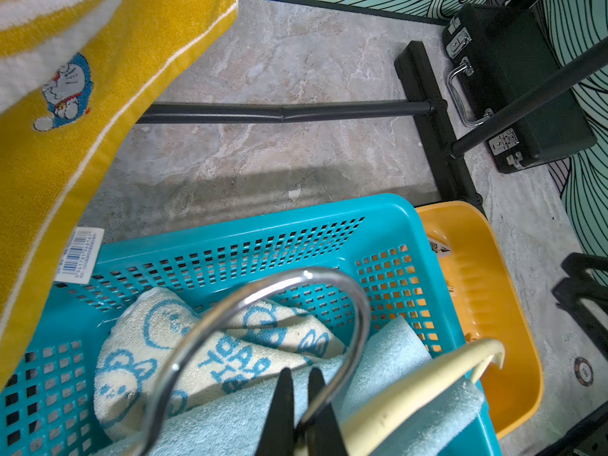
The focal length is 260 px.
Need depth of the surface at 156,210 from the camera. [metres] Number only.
0.281
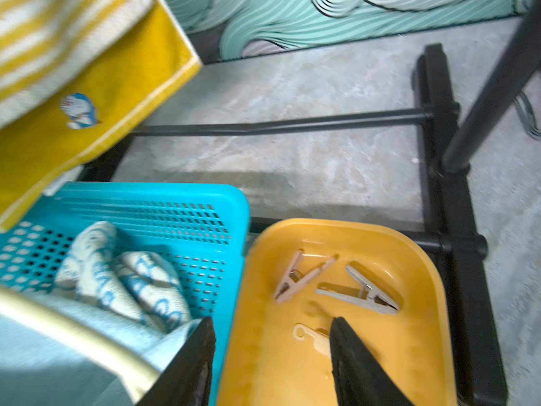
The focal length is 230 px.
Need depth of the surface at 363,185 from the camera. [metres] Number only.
0.301
